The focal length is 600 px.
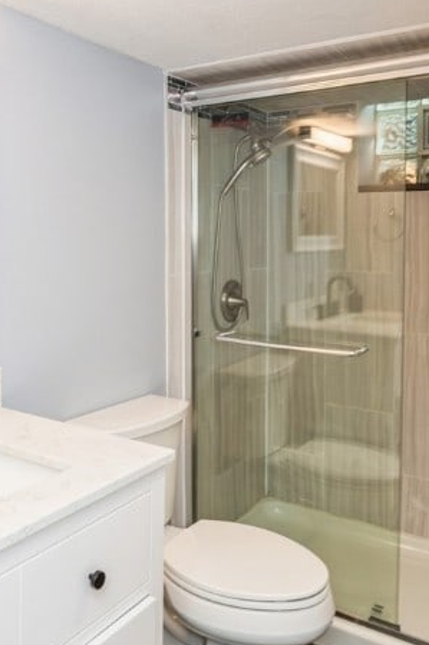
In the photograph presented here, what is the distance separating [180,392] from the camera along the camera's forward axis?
243 cm

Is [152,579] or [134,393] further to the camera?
[134,393]

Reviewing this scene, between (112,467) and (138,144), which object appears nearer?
(112,467)

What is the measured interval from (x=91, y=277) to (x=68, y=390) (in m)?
0.37

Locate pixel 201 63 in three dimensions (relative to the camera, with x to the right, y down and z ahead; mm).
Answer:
(-47, -958, 2133)

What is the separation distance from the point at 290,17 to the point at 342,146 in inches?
24.4

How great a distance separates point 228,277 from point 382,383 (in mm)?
733

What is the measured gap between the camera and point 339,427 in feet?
8.16

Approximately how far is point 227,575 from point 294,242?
4.15ft

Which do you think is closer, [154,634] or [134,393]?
[154,634]

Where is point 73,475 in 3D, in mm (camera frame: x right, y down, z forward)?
(-274, 293, 1187)

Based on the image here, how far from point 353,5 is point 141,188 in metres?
0.94

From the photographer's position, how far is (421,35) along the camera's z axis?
1.84 m

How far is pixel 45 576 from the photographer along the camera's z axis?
107cm

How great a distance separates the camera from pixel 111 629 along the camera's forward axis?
1243mm

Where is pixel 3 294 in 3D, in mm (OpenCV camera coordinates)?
(-589, -79, 1647)

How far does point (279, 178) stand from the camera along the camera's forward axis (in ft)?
7.80

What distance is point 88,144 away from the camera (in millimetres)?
1884

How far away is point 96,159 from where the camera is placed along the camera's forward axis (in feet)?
6.32

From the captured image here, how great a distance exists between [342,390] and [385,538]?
548 mm

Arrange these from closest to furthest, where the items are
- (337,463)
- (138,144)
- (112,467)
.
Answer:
1. (112,467)
2. (138,144)
3. (337,463)

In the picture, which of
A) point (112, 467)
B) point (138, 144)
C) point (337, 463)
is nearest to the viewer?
point (112, 467)

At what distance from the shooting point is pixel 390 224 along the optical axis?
2184mm
